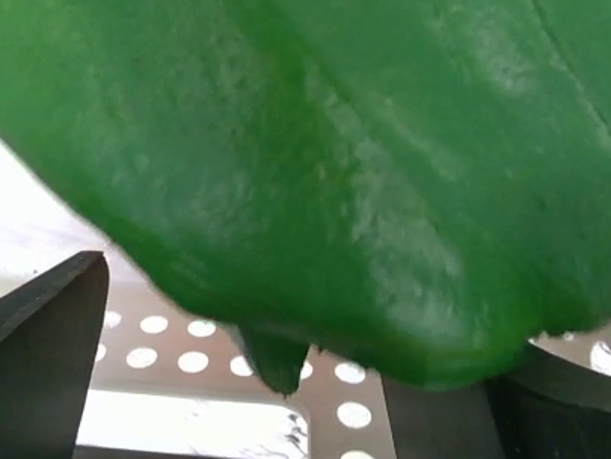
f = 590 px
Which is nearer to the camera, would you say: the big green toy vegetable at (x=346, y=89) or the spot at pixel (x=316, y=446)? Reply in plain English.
The big green toy vegetable at (x=346, y=89) is in front.
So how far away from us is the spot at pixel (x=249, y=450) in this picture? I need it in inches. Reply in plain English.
It's about 5.7 inches away.
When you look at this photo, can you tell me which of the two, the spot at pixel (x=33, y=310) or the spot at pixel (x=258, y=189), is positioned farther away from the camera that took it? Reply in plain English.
The spot at pixel (x=33, y=310).
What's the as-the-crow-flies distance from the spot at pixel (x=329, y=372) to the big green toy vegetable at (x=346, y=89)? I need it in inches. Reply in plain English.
Looks like 5.1 inches.
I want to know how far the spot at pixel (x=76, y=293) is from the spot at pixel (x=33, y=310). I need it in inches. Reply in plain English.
Best guess: 0.9 inches.
